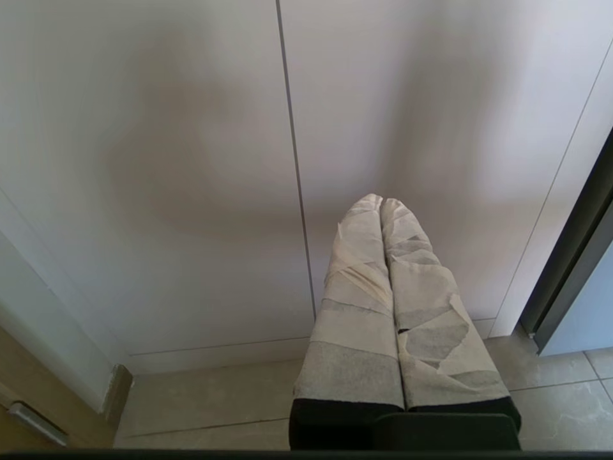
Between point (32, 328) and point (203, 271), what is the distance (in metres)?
0.293

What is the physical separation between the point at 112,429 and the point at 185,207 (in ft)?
1.980

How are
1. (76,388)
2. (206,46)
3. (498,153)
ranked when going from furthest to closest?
(76,388), (498,153), (206,46)

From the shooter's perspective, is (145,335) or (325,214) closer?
(325,214)

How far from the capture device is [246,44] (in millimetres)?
536

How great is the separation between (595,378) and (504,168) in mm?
685

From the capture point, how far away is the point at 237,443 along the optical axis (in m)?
0.968

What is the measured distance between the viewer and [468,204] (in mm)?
754

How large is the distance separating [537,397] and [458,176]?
2.145 feet

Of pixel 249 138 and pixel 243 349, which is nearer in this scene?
pixel 249 138

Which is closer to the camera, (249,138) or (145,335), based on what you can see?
(249,138)

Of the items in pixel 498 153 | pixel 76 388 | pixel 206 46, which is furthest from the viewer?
pixel 76 388

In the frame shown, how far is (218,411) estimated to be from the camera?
102.9cm

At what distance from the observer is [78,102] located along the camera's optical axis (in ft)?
1.887

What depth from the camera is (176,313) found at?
915 mm

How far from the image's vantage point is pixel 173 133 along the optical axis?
616 mm

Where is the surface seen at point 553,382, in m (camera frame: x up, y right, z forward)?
(-0.384, 0.621, 1.003)

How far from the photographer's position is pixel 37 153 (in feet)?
2.039

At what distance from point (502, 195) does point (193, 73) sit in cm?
55.5

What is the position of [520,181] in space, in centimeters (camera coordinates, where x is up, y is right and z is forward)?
(8.7, 38.2, 72.3)

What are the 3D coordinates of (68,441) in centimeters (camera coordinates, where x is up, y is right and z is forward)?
(-39.0, -43.8, 80.7)

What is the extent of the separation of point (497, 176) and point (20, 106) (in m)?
0.717

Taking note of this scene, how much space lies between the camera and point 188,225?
29.18 inches
